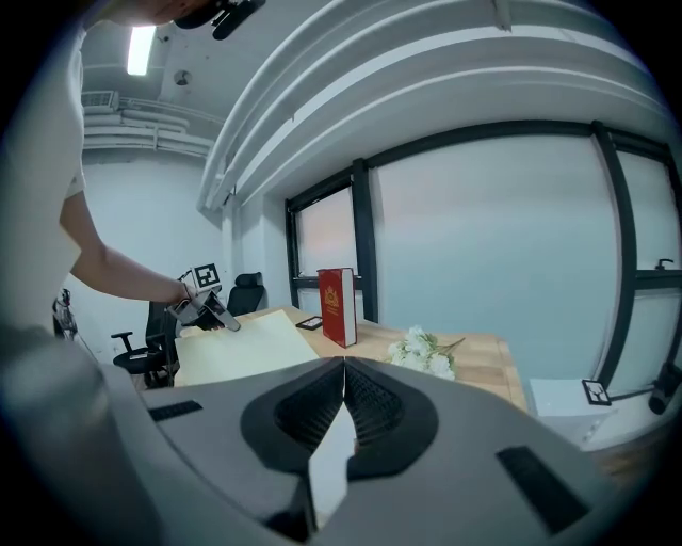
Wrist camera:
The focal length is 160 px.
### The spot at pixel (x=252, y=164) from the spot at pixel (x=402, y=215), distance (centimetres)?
152.6

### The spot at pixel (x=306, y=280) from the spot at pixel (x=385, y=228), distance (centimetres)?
89.0

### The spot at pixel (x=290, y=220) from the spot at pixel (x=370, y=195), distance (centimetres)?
91.9

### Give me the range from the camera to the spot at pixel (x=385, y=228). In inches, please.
41.7

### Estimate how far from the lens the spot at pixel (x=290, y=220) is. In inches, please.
63.0

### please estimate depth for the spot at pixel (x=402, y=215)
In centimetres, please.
97.5

